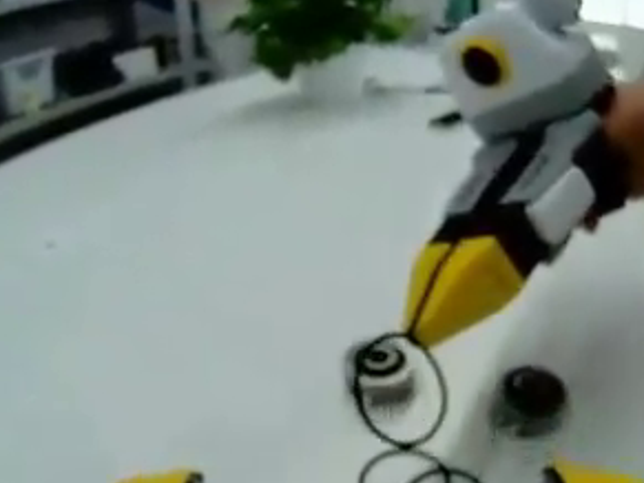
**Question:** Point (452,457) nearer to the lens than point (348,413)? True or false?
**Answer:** True

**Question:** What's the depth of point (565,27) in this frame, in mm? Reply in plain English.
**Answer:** Seen from the camera, point (565,27) lies at a depth of 198 mm.

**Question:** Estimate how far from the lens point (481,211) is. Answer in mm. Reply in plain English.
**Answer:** Point (481,211) lies at roughly 208 mm from the camera.

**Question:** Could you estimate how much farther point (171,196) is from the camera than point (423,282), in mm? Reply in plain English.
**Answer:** The front-to-back separation from point (423,282) back to point (171,196) is 376 mm.

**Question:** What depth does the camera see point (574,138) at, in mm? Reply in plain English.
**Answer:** Seen from the camera, point (574,138) lies at a depth of 190 mm.

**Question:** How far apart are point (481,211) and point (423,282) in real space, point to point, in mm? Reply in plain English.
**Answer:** Between point (481,211) and point (423,282), the distance is 45 mm.

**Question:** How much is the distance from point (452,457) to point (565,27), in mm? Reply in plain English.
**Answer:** The straight-line distance between point (452,457) and point (565,27) is 228 mm.

